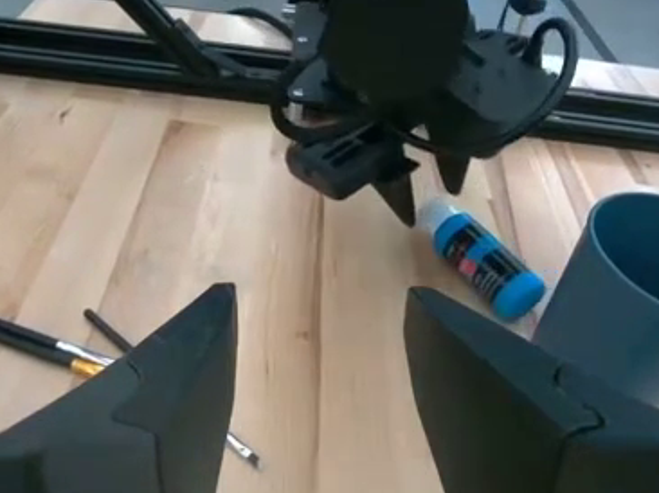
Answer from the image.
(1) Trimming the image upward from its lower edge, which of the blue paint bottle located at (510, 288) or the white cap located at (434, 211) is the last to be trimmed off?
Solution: the white cap
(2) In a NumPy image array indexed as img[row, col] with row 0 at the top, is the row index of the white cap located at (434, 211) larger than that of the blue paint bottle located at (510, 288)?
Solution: no
